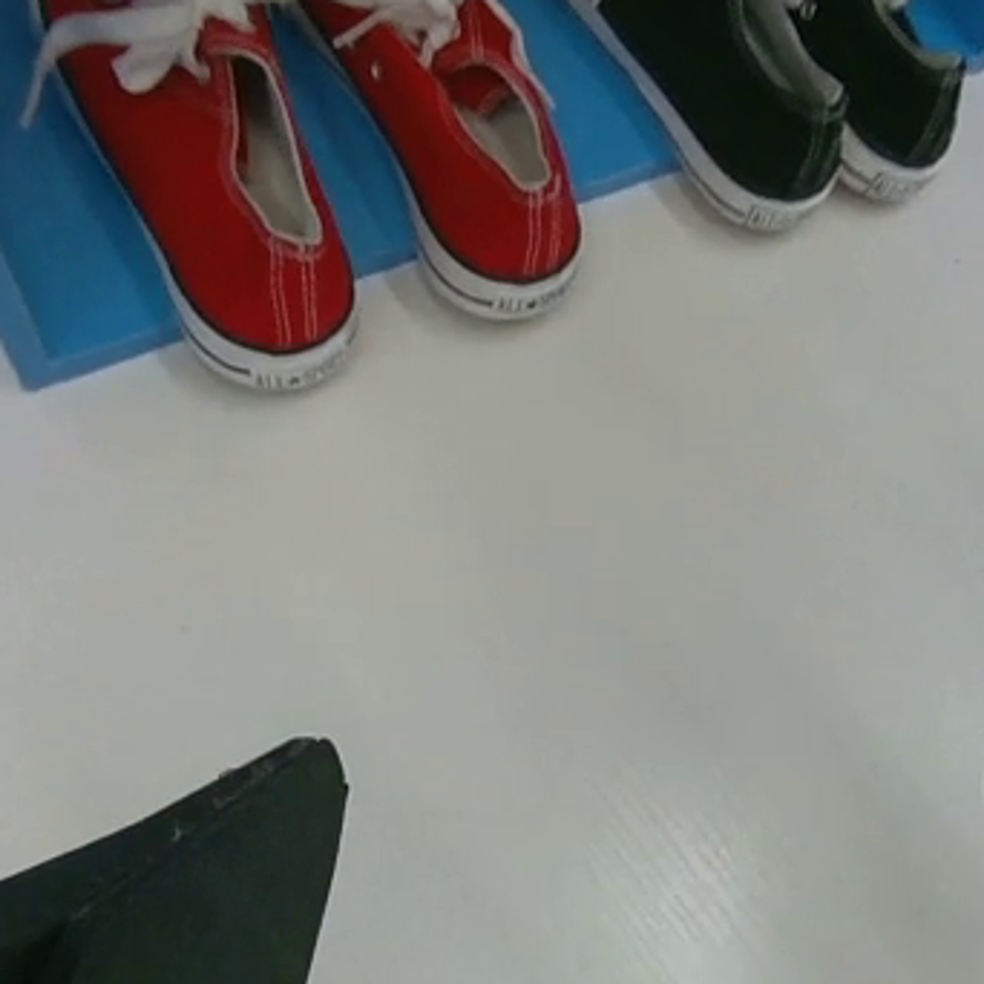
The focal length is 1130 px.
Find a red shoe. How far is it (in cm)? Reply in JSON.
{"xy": [398, 1], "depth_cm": 43.7}
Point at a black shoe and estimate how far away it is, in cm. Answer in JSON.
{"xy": [686, 12], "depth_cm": 48.1}
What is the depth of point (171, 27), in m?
0.389
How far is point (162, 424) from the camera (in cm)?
42.3
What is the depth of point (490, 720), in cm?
41.2
